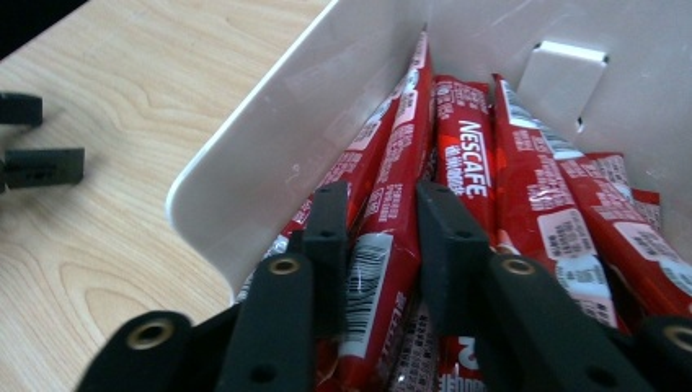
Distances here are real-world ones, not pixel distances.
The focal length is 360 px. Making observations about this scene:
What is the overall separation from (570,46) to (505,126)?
0.046 metres

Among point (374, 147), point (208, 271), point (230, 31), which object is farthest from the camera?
point (230, 31)

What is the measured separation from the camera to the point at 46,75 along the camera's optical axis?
0.314 m

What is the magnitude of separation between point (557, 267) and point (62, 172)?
0.272 metres

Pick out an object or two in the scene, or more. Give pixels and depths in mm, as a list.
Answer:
- white box (270, 154): 104 mm

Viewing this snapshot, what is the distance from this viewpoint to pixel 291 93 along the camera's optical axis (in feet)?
0.336

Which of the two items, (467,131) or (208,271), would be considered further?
(208,271)

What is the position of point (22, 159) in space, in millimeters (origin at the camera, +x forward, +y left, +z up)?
(205, 188, 22)

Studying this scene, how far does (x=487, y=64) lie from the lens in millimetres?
151

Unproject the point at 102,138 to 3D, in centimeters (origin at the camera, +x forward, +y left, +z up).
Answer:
(26.2, 18.1, 4.4)

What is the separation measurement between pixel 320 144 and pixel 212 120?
17.2cm

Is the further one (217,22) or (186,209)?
(217,22)

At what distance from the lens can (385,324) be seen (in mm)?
76

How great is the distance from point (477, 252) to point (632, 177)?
13.8cm

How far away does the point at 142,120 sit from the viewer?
0.266 m

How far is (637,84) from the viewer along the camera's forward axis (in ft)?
0.425

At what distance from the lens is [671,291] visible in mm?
69

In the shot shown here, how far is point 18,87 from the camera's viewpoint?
0.311m
